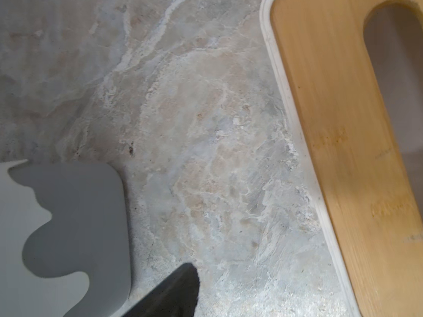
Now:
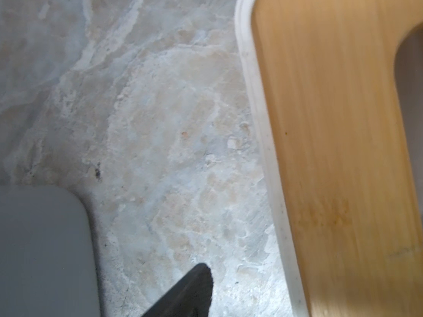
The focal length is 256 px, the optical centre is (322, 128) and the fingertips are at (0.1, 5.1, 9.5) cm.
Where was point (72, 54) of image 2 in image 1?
[114, 59]
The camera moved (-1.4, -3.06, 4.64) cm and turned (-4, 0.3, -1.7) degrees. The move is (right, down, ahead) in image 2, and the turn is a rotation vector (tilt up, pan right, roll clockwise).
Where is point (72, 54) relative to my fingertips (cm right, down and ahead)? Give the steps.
Same point in image 1: (114, 59)
Lens distortion: small
Without the rotation = (114, 59) rotated by (4, -0.3, 1.7) degrees = (109, 33)
Shift in x = 109 - 72 = 37 px
Pixels from centre = 109 - 322 = -213 px
Depth = (focal length * move right - pixels from centre * move ahead) / shift = (256 * (-1.4) - (-213) * 4.64) / 37 = (-358.4 - (-988.32)) / 37 = 629.92 / 37 = 17.0 cm
Right of the camera ≈ -16.6 cm
Down from the camera ≈ -4.7 cm
Offset = (right, down, depth) - fingertips = (-16.6, -4.7, 17.0) - (0.1, 5.1, 9.5) = (-16.7, -9.8, 7.5) cm
Would the fingertips close on that exact spot? no
